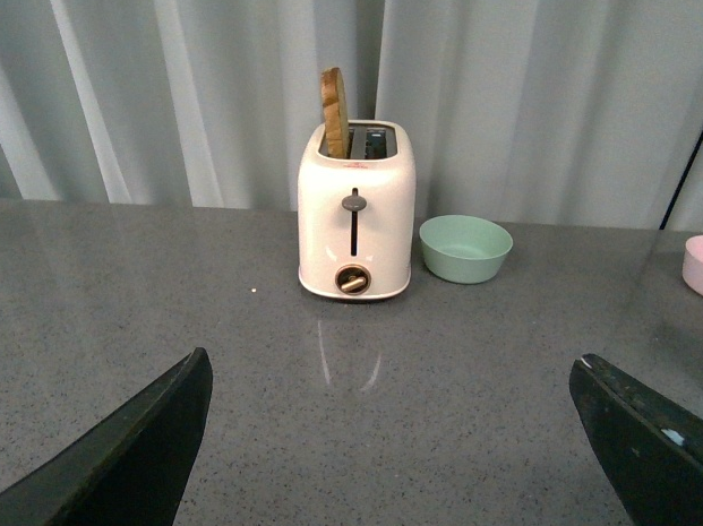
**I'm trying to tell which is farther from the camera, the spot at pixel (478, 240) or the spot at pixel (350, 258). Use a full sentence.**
From the camera's viewpoint, the farther of the spot at pixel (478, 240) and the spot at pixel (350, 258) is the spot at pixel (478, 240).

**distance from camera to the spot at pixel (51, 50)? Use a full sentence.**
The camera's distance to the spot at pixel (51, 50) comes out to 26.1 in.

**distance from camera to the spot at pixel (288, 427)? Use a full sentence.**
Measured from the camera, the spot at pixel (288, 427) is 15.0 in away.

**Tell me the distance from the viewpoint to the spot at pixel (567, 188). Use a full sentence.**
Seen from the camera, the spot at pixel (567, 188) lies at a depth of 28.5 in.

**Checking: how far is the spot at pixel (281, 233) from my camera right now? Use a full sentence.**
From the viewpoint of this photo, the spot at pixel (281, 233) is 27.5 in away.

